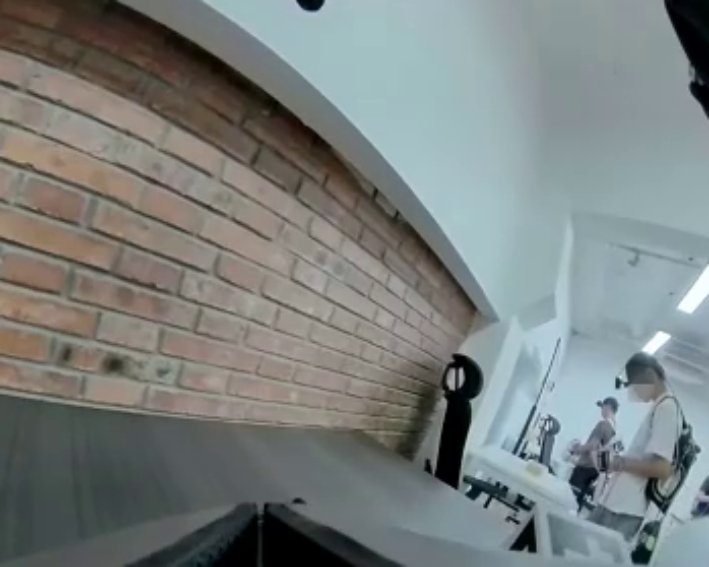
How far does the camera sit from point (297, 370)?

75.1 centimetres

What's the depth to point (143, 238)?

43.8 centimetres

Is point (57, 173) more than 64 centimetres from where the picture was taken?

nope

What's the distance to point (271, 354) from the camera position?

67.7 centimetres

